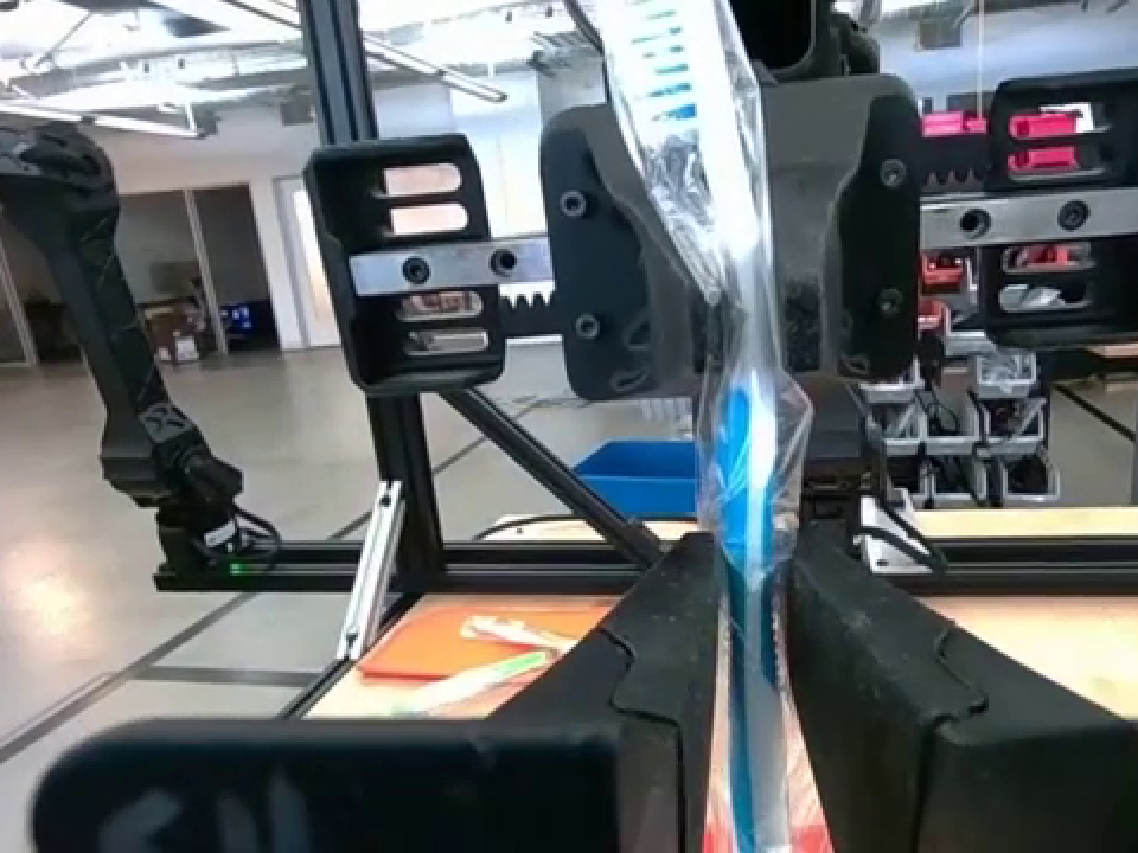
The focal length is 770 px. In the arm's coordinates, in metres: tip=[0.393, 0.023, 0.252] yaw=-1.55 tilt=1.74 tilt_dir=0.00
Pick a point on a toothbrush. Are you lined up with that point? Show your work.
Toothbrush: pixel (717, 216)
Going straight down, the gripper lands at: (743, 561)
Offset right in the picture ≈ -0.001 m
Offset up in the picture ≈ 0.003 m
Picture right, in the arm's axes = (cos(yaw), sin(yaw)) = (cos(-1.55), sin(-1.55)) = (0.021, -1.000)
Picture up, in the arm's axes = (-sin(yaw), cos(yaw)) = (1.000, 0.021)
Move = offset right × picture right + offset up × picture up = -0.001 × (0.021, -1.000) + 0.003 × (1.000, 0.021) = (0.003, 0.001) m
Target = tip + move = (0.393, 0.023) + (0.003, 0.001) = (0.396, 0.024) m
Distance to move = √(0.003² + 0.001²) = 0.003 m
Lined up (within 0.02 m)? 0.003 < 0.02, so yes
